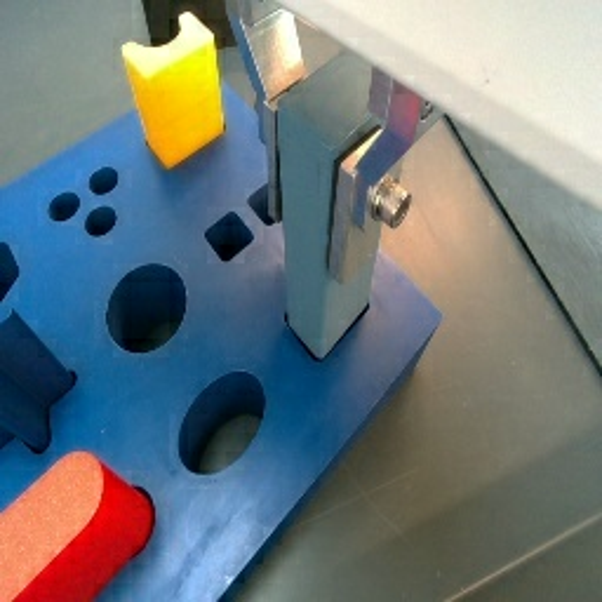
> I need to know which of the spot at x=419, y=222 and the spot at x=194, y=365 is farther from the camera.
the spot at x=419, y=222
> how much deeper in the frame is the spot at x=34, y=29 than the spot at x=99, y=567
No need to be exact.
approx. 254 millimeters
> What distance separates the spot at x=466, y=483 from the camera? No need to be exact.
approx. 219 millimeters
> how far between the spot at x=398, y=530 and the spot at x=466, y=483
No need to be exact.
approx. 48 millimeters
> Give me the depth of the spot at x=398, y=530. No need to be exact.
approx. 207 millimeters
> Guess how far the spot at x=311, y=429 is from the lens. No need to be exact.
approx. 178 millimeters
